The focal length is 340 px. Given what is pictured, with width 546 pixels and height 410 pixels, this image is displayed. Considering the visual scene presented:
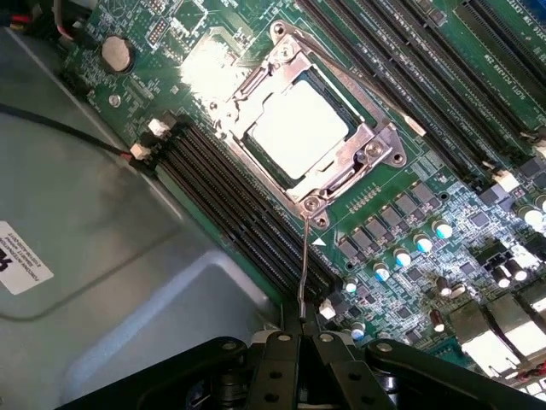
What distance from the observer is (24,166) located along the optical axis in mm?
157

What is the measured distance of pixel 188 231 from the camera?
0.213 metres

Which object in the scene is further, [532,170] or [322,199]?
[322,199]

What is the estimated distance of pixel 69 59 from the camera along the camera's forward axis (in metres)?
0.217

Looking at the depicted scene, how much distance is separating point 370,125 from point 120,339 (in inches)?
6.14

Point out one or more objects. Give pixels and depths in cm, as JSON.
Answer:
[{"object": "thin socket lever", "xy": [304, 265], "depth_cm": 19.5}, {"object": "cpu", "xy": [299, 128], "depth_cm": 18.2}, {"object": "grey case wall", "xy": [102, 256], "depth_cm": 15.6}]

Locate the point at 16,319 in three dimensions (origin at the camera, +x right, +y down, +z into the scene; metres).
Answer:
(-0.088, 0.038, 0.114)

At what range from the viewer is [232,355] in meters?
0.094

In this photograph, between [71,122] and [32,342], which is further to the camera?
[71,122]

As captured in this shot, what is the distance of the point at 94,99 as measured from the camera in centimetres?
22.0

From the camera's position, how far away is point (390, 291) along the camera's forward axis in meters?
0.201

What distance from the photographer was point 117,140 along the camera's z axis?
220mm

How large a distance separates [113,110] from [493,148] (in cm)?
22.3

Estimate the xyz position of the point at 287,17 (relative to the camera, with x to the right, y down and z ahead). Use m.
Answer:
(0.008, -0.101, 0.176)

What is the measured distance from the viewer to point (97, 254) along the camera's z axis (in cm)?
15.4

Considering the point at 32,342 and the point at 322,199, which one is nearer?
the point at 32,342

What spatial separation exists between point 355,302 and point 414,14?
160 millimetres

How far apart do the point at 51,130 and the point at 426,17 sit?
20.3 cm
